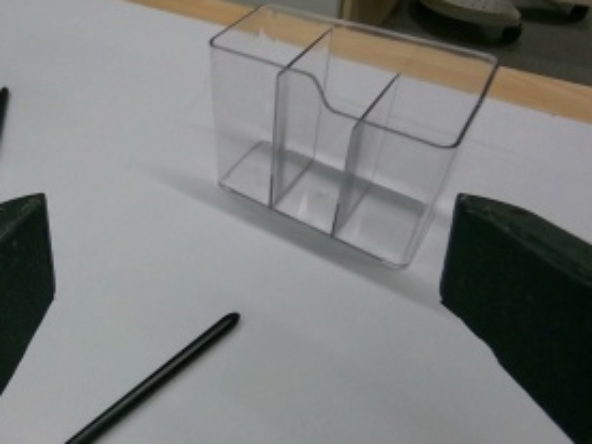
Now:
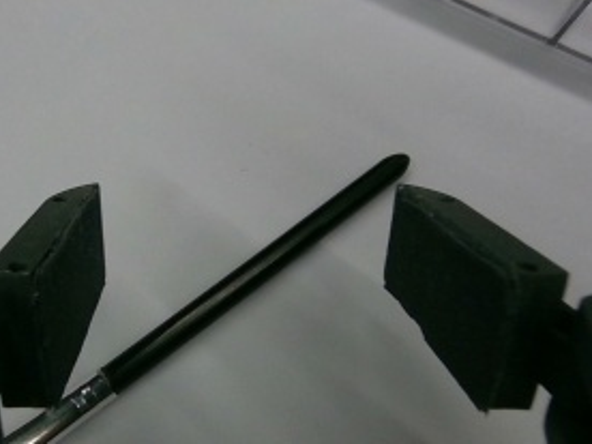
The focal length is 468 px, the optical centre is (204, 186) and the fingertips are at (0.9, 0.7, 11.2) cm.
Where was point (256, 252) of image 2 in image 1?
[141, 381]
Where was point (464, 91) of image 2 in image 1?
[278, 270]
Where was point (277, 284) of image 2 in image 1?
[152, 401]
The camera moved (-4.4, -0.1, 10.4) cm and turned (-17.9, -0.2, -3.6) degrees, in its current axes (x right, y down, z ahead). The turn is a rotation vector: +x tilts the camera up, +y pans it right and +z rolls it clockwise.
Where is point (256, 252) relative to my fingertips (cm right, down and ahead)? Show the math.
Same point in image 1: (141, 381)
Lens distortion: small
Without the rotation = (141, 381) rotated by (17.9, 0.2, 3.6) degrees = (140, 221)
Parallax in x = 140 - 256 = -116 px
Pixels from centre = 140 - 204 = -64 px
Depth = (focal length · move right - pixels from centre · move ahead) / parallax = (468 · (-4.4) - (-64) · 10.4) / (-116) = (-2059.2 - (-665.6)) / (-116) = -1393.6 / (-116) = 12.0 cm
Right of the camera = (x - centre x) · depth / focal length = (256 - 204) · 12.0 / 468 = 1.3 cm
Down from the camera = (y - centre y) · depth / focal length = (252 - 186) · 12.0 / 468 = 1.7 cm
Offset = (right, down, depth) - fingertips = (1.3, 1.7, 12.0) - (0.9, 0.7, 11.2) = (0.4, 1.0, 0.8) cm
Between the fingers? maybe
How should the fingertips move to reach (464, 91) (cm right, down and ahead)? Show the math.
Same point in image 1: (278, 270)
Lens distortion: small
Without the rotation = (278, 270) rotated by (17.9, 0.2, 3.6) degrees = (278, 127)
Parallax in x = 278 - 464 = -186 px
Pixels from centre = 278 - 204 = 74 px
Depth = (focal length · move right - pixels from centre · move ahead) / parallax = (468 · (-4.4) - 74 · 10.4) / (-186) = (-2059.2 - 769.6) / (-186) = -2828.8 / (-186) = 15.2 cm
Right of the camera = (x - centre x) · depth / focal length = (464 - 204) · 15.2 / 468 = 8.4 cm
Down from the camera = (y - centre y) · depth / focal length = (91 - 186) · 15.2 / 468 = -3.1 cm
Offset = (right, down, depth) - fingertips = (8.4, -3.1, 15.2) - (0.9, 0.7, 11.2) = (7.5, -3.8, 4.0) cm
Between the fingers? no
